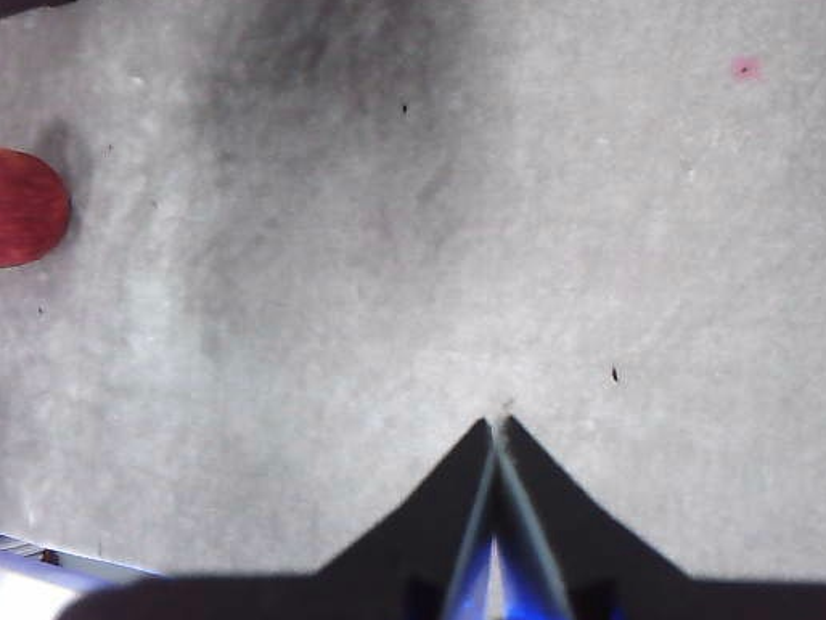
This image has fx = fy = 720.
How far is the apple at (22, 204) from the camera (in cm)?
43.3
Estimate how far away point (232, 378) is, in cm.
40.4
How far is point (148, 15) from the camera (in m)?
0.437
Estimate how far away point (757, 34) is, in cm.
28.6
